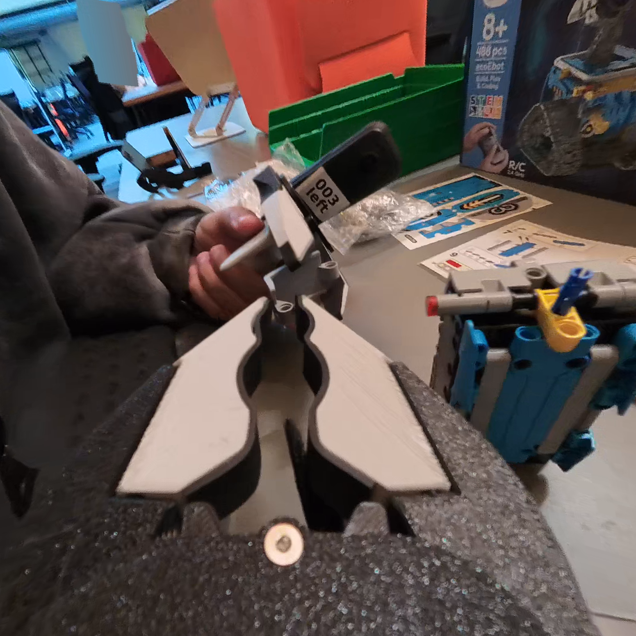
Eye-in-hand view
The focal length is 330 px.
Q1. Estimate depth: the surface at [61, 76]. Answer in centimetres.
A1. 438.5 centimetres

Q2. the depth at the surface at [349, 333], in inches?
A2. 4.3 inches

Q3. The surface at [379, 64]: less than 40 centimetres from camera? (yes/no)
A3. no

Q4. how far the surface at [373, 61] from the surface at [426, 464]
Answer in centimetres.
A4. 74.1 centimetres

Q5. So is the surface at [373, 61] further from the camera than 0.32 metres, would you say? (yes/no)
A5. yes

